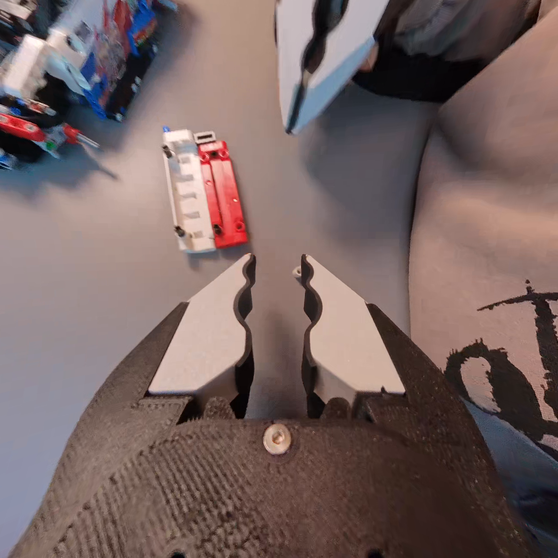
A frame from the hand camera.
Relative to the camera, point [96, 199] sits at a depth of 17.0 cm.
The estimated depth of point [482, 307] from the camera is 15.6 cm.
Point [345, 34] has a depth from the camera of 13.2 cm.
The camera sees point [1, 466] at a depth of 12.7 cm.
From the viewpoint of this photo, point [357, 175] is 22.9 cm away.
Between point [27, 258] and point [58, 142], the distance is 8.1 cm.
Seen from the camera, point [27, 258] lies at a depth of 15.2 cm.
